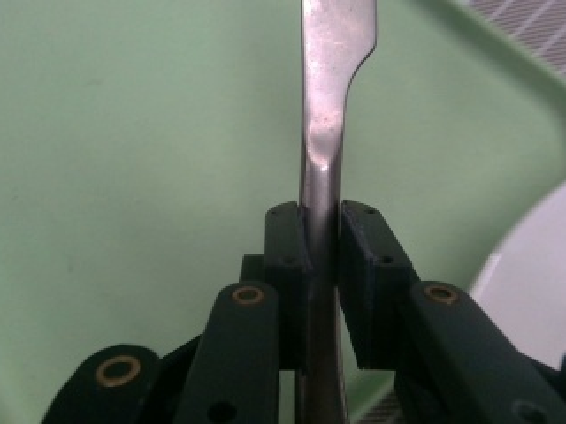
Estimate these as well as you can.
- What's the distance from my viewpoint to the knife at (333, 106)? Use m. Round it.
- 0.09 metres or so.
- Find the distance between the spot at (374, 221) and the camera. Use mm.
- Roughly 89 millimetres.
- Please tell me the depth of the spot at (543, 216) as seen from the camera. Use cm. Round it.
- Approximately 12 centimetres.
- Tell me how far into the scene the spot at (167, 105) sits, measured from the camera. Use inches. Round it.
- The depth is 7 inches.
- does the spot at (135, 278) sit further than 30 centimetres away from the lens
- no
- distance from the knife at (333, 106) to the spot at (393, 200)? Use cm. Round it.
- Looks like 8 centimetres.
